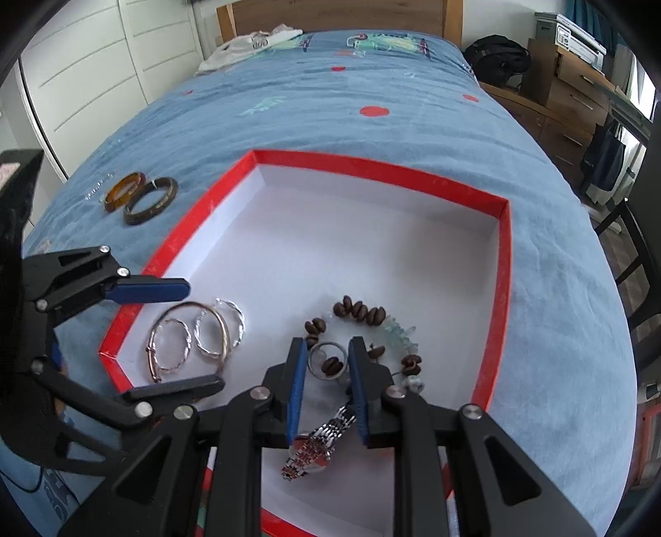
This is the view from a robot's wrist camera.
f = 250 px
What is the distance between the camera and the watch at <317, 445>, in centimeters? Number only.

10

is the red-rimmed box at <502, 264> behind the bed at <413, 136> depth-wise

no

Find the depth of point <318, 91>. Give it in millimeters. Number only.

385

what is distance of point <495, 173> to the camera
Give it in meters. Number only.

0.20

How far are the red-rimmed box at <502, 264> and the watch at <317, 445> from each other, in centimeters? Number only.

13

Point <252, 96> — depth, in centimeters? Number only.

41

